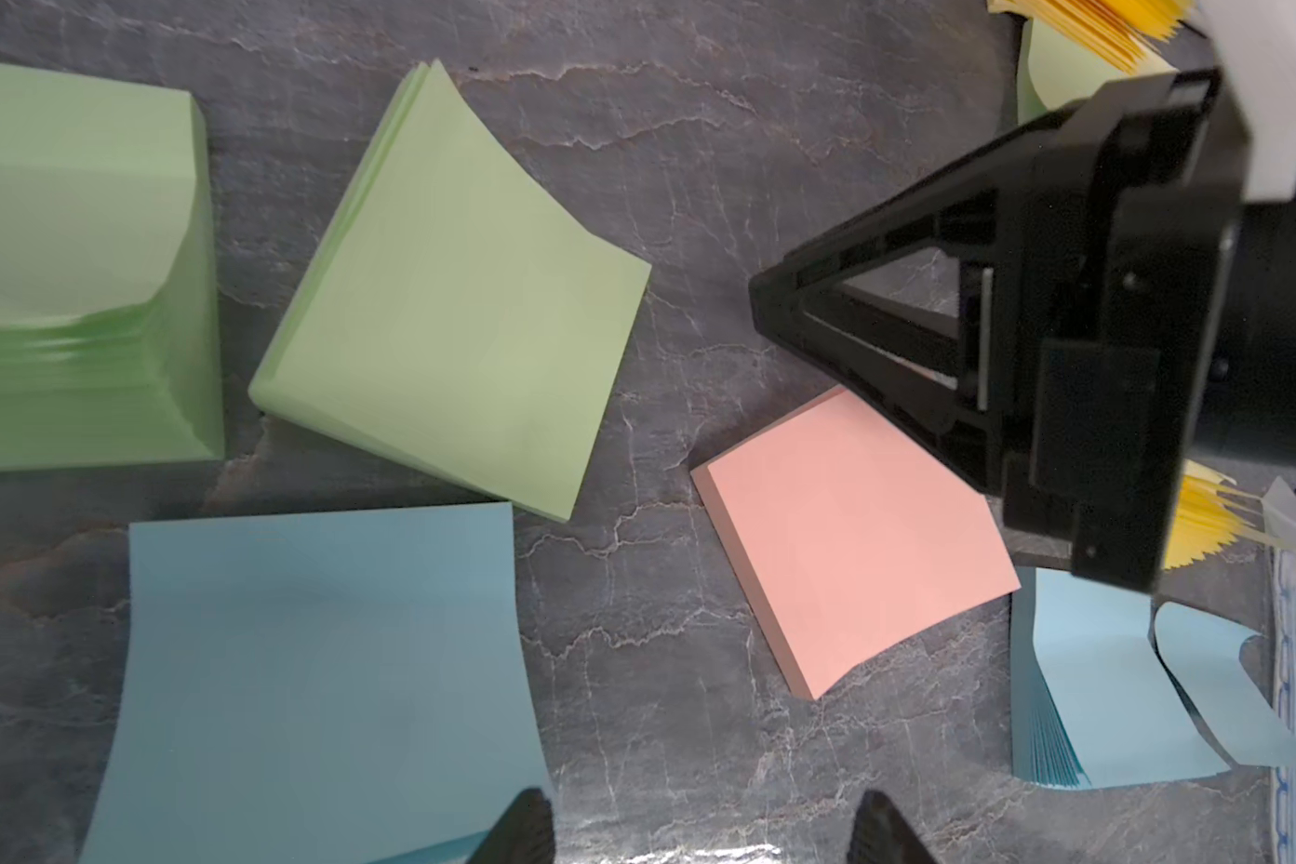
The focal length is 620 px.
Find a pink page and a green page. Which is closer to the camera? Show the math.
Pink page: pixel (860, 537), depth ~ 20.4 cm
Green page: pixel (450, 339), depth ~ 14.6 cm
Compare the depths: 14.6 < 20.4
Closer to the camera: green page
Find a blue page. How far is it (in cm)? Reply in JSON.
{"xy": [327, 680], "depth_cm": 13.0}
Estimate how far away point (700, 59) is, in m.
0.213
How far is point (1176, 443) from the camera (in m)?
0.092
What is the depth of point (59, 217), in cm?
11.4
